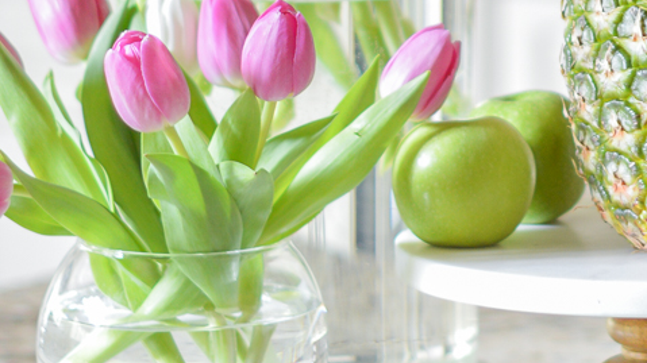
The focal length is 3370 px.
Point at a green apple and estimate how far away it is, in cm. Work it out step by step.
Pixel: (545, 149)
Opposite edges: (523, 95), (565, 211)
Apparent size = √((565 - 523)² + (211 - 95)²) = 123 px
Physical size ≈ 5.4 cm
Depth = focal length · physical size / apparent size = 3370 · 5.4 / 123 = 148.0 cm
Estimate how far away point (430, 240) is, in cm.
142.5
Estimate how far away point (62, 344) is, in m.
1.393
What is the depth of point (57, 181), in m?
1.402
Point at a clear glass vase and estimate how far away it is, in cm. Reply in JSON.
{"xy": [359, 7], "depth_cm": 153.1}
